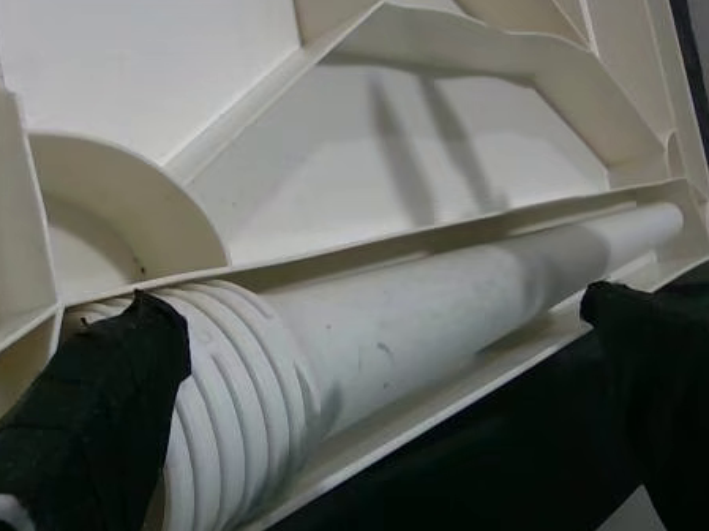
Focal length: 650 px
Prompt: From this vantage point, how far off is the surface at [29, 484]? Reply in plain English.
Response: The surface at [29, 484] lies at roughly 2.3 in from the camera.

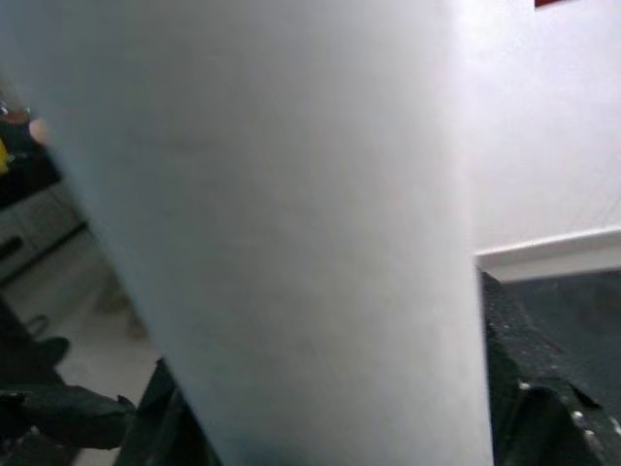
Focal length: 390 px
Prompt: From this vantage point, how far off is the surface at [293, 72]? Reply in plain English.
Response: The surface at [293, 72] lies at roughly 1.5 in from the camera.

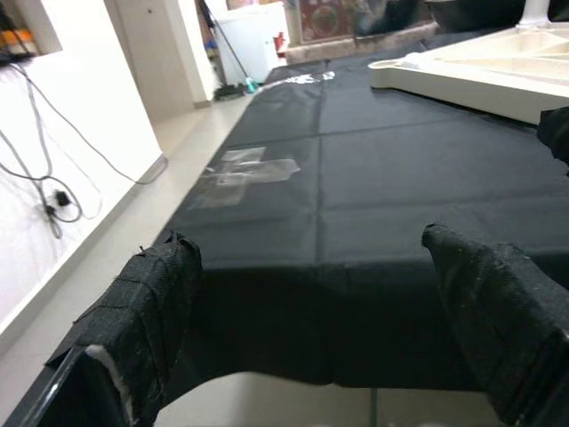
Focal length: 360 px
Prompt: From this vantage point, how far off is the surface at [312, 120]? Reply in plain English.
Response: The surface at [312, 120] lies at roughly 21.9 in from the camera.

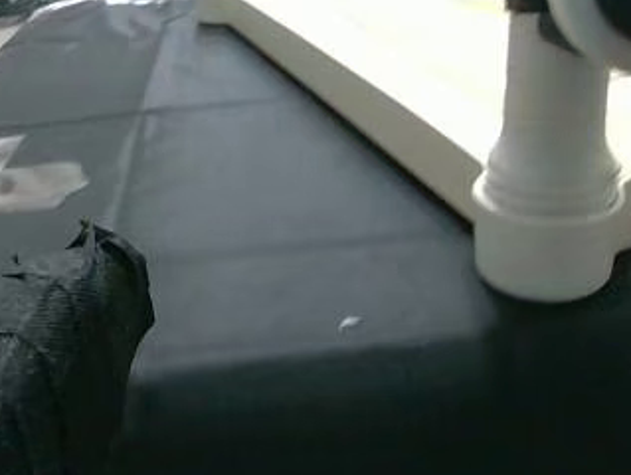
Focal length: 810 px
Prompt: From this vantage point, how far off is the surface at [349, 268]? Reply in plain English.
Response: The surface at [349, 268] lies at roughly 13.4 in from the camera.

